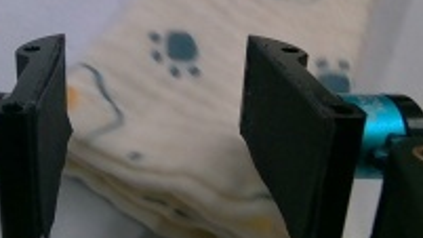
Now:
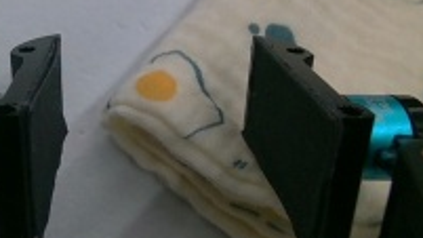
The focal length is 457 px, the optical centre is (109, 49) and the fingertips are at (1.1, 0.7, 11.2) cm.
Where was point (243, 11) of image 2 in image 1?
[144, 22]
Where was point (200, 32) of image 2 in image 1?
[106, 45]
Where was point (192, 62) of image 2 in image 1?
[95, 71]
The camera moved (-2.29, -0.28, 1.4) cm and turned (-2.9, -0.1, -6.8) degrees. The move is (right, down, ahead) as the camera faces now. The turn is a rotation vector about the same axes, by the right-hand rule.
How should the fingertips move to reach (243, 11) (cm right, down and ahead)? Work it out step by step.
Match in image 1: (144, 22)
Lens distortion: small
Without the rotation = (144, 22) rotated by (2.9, 0.1, 6.8) degrees = (149, 3)
Disparity in x = 149 − 243 = -94 px
Pixels from centre = 149 − 109 = 40 px
Depth = (focal length × move right − pixels from centre × move ahead) / disparity = (457 × (-2.29) − 40 × 1.4) / (-94) = (-1046.53 − 56) / (-94) = -1102.53 / (-94) = 11.7 cm
Right of the camera = (x − centre x) × depth / focal length = (243 − 109) × 11.7 / 457 = 3.4 cm
Down from the camera = (y − centre y) × depth / focal length = (11 − 49) × 11.7 / 457 = -1.0 cm
Offset = (right, down, depth) − fingertips = (3.4, -1.0, 11.7) − (1.1, 0.7, 11.2) = (2.3, -1.7, 0.5) cm
Would closing now pinch that exact spot? maybe
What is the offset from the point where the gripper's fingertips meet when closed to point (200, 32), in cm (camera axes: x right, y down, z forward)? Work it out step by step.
Match in image 1: (106, 45)
Lens distortion: small
Without the rotation = (106, 45) rotated by (2.9, 0.1, 6.8) degrees = (109, 22)
Disparity in x = 109 − 200 = -91 px
Pixels from centre = 109 − 109 = 0 px
Depth = (focal length × move right − pixels from centre × move ahead) / disparity = (457 × (-2.29) − 0 × 1.4) / (-91) = (-1046.53 − 0) / (-91) = -1046.53 / (-91) = 11.5 cm
Right of the camera = (x − centre x) × depth / focal length = (200 − 109) × 11.5 / 457 = 2.3 cm
Down from the camera = (y − centre y) × depth / focal length = (32 − 49) × 11.5 / 457 = -0.4 cm
Offset = (right, down, depth) − fingertips = (2.3, -0.4, 11.5) − (1.1, 0.7, 11.2) = (1.2, -1.1, 0.3) cm
Would closing now pinch that exact spot? maybe
